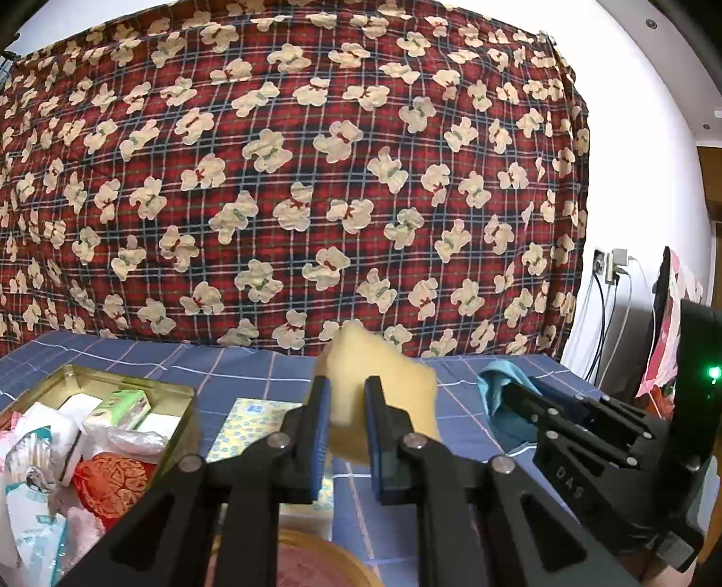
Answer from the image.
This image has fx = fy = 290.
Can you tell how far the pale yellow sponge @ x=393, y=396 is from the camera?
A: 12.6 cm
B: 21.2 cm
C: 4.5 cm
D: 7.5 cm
A: 12.6 cm
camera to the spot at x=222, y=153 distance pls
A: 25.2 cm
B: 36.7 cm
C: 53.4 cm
B: 36.7 cm
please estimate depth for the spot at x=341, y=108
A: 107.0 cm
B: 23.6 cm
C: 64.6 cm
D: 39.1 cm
D: 39.1 cm
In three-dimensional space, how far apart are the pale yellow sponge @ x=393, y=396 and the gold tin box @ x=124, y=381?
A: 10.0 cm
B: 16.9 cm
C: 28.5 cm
C: 28.5 cm
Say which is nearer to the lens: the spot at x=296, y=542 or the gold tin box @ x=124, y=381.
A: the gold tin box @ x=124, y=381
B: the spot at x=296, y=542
B: the spot at x=296, y=542
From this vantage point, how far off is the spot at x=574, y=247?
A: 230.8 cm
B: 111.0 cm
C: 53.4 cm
C: 53.4 cm
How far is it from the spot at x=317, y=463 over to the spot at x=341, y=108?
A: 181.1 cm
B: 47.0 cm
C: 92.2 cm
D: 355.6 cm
B: 47.0 cm
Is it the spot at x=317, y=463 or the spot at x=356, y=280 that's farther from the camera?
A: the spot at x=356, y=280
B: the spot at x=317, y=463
A: the spot at x=356, y=280
